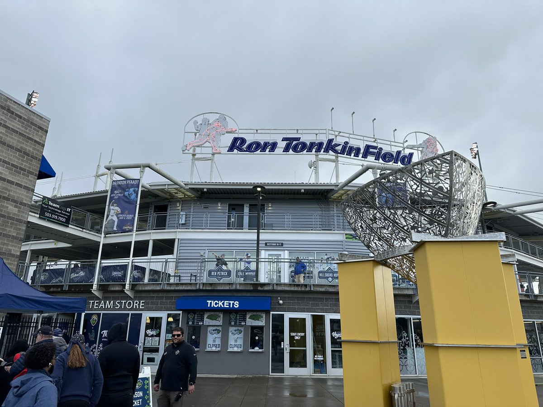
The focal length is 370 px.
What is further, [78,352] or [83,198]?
[83,198]

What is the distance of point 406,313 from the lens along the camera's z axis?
15344mm

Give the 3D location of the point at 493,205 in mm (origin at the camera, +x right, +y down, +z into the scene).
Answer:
(13395, 150, 22297)

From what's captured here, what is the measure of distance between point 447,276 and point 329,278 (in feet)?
34.5

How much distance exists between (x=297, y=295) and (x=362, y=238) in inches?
320

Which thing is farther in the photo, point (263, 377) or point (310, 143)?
point (310, 143)

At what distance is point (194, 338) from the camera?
14820 millimetres

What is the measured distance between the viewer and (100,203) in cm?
2412

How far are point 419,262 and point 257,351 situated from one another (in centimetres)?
1075

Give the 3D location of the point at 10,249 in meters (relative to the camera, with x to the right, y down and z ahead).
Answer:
(-7.07, 1.24, 10.02)

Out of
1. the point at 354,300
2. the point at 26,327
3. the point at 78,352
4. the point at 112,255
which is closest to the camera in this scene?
the point at 78,352

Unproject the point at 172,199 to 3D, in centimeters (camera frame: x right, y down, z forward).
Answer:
(-600, -23, 2245)

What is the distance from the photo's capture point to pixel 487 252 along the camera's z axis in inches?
195

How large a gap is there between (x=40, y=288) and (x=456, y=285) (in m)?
18.2

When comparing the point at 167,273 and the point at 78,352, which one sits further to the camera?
the point at 167,273

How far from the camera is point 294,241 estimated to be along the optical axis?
20.3 metres

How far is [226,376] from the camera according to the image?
14047mm

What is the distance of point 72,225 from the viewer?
1975cm

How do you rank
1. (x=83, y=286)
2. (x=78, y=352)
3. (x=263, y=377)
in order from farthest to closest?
(x=83, y=286) > (x=263, y=377) > (x=78, y=352)

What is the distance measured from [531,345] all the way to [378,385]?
15.1 metres

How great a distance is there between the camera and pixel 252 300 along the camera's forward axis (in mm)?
14672

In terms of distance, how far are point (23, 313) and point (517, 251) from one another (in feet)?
87.2

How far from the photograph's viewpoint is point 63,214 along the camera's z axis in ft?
62.3
